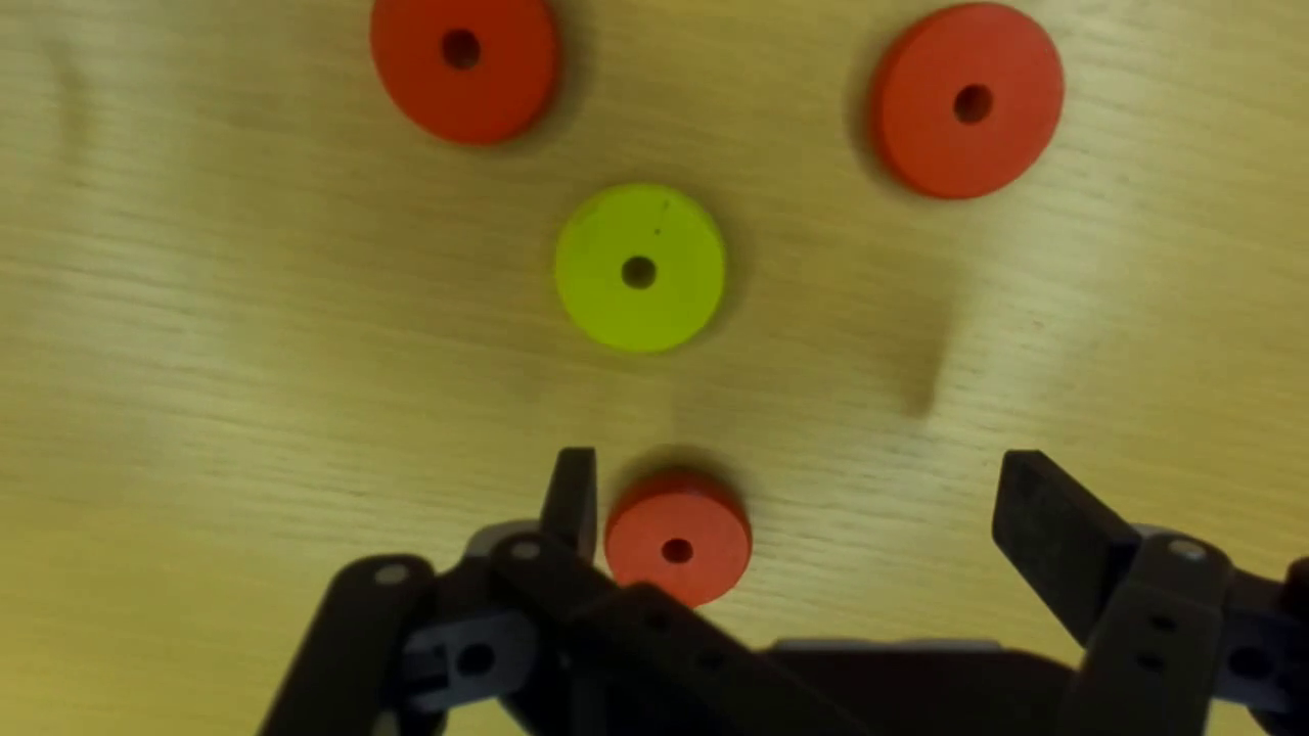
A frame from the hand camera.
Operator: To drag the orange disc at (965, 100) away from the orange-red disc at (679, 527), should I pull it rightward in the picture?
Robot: yes
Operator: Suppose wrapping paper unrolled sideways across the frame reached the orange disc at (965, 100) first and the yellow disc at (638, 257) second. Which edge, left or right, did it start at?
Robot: right
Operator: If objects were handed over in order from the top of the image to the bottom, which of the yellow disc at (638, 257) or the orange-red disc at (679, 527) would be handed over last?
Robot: the orange-red disc
